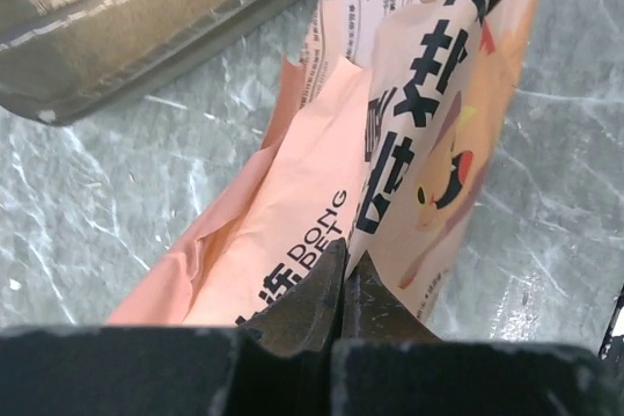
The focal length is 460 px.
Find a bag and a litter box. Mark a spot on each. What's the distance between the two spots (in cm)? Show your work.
Bag: pixel (431, 100), depth ≈ 11.5 cm
Litter box: pixel (107, 46), depth ≈ 26.2 cm
Offset across the image ≈ 18.1 cm
Depth offset = 26.2 - 11.5 = 14.7 cm
Total distance = sqrt(offset across the image^2 + depth offset^2) = sqrt(18.1^2 + 14.7^2) = 23.3 cm
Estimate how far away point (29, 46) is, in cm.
24.5
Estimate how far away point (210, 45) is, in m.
0.29
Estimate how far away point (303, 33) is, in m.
0.33
